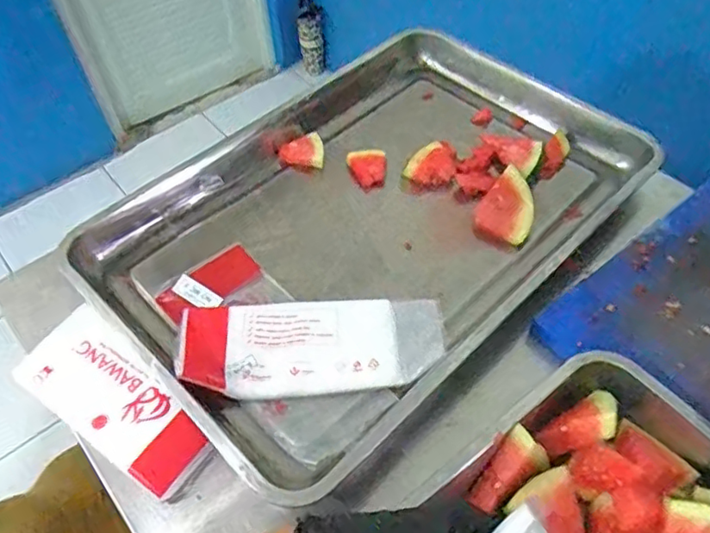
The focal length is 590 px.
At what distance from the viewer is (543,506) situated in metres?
0.473

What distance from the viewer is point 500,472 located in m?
0.476

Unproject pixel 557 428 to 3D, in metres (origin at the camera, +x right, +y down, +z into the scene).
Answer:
(0.172, 0.138, 0.507)

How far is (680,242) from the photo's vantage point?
63.6cm

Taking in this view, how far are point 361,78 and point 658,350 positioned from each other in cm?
50.7

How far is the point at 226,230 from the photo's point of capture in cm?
68.1

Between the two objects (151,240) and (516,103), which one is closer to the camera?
(151,240)

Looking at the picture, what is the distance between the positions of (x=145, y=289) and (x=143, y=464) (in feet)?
0.632

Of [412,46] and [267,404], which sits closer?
[267,404]

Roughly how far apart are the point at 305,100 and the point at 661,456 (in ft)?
1.882

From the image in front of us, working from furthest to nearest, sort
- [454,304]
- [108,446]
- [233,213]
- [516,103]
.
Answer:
[516,103], [233,213], [454,304], [108,446]

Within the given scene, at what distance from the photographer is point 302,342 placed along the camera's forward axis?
585mm

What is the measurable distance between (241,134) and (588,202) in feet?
1.393

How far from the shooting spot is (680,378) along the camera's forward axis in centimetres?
54.7

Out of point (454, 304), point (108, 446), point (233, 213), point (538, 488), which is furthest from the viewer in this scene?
point (233, 213)

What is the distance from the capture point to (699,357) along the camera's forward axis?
552mm

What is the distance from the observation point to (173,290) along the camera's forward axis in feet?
2.037

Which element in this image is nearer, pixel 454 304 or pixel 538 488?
pixel 538 488

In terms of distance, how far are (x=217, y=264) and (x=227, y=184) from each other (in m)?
0.116

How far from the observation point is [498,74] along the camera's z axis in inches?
31.82

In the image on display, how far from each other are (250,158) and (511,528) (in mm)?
538

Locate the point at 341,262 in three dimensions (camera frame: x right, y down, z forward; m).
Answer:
(-0.015, -0.004, 0.659)

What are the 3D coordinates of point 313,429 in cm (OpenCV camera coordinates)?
(-3.7, 14.5, 52.9)
